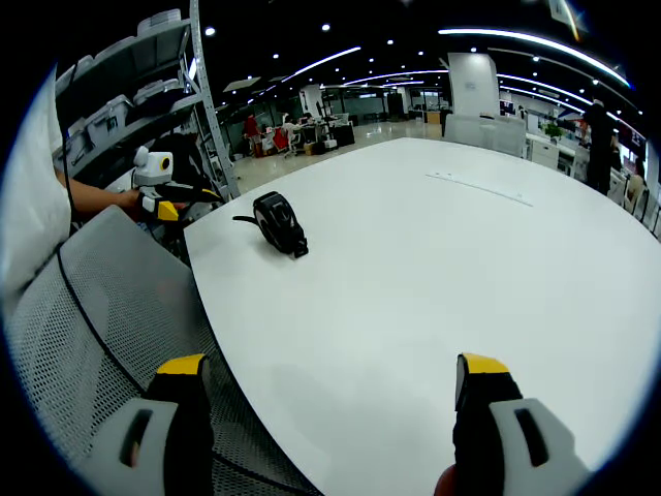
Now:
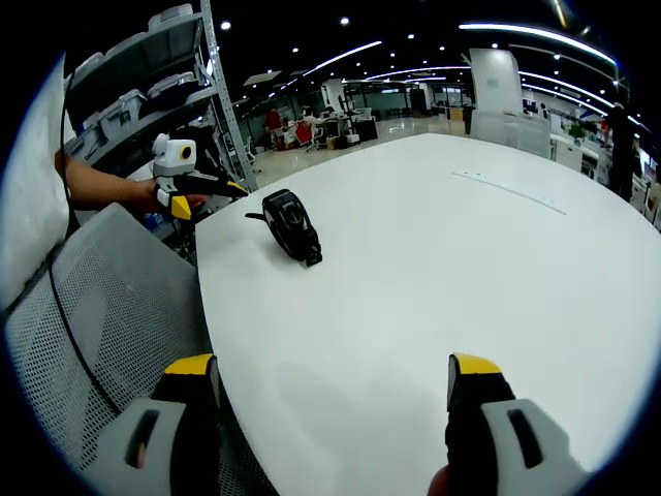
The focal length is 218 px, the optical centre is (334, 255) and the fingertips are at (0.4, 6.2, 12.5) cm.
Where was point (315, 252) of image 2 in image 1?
[302, 245]
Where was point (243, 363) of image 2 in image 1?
[241, 360]
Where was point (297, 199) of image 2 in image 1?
[285, 200]
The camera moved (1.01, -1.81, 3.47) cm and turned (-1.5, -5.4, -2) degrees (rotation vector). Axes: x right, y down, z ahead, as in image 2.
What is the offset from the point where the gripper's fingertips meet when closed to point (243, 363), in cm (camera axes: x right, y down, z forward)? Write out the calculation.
Same point in image 1: (241, 360)
Lens distortion: too large to triangulate
Depth ≈ 18.3 cm
Right of the camera ≈ -9.0 cm
Down from the camera ≈ 10.6 cm
Offset = (right, down, depth) − fingertips = (-9.0, 10.6, 18.3) − (0.4, 6.2, 12.5) = (-9.4, 4.4, 5.8) cm
Would closing now pinch that exact spot? no
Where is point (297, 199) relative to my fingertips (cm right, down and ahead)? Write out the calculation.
Same point in image 1: (285, 200)
Lens distortion: too large to triangulate
Depth ≈ 27.8 cm
Right of the camera ≈ -4.8 cm
Down from the camera ≈ -7.3 cm
Offset = (right, down, depth) − fingertips = (-4.8, -7.3, 27.8) − (0.4, 6.2, 12.5) = (-5.2, -13.5, 15.3) cm
Would closing now pinch that exact spot? no
